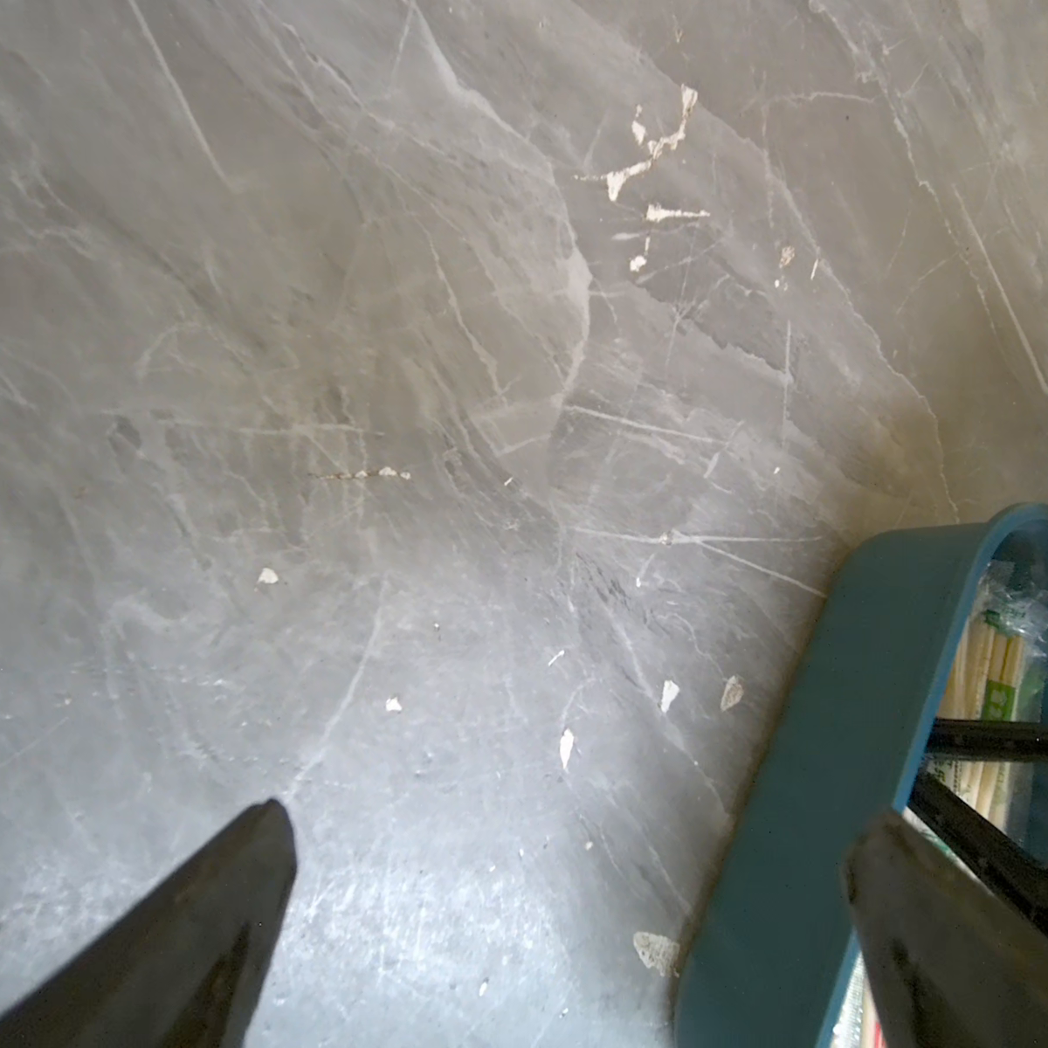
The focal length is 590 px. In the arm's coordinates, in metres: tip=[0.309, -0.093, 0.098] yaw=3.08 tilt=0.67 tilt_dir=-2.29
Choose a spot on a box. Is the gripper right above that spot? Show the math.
Box: at (779, 817)
Where the gripper would land: (427, 703)
Offset right in the image ≈ 0.121 m
Offset up in the image ≈ -0.047 m
Image right, in the arm's axes = (cos(yaw), sin(yaw)) = (cos(3.08), sin(3.08)) = (-0.998, 0.062)
Image up, in the arm's axes = (-sin(yaw), cos(yaw)) = (-0.062, -0.998)
Move = offset right × image right + offset up × image up = 0.121 × (-0.998, 0.062) + (-0.047) × (-0.062, -0.998) = (-0.118, 0.054) m
Target = tip + move = (0.309, -0.093) + (-0.118, 0.054) = (0.191, -0.039) m
Length of the move = √((-0.118)² + 0.054²) = 0.130 m
Lined up (within 0.02 m)? 0.130 ≥ 0.02, so no
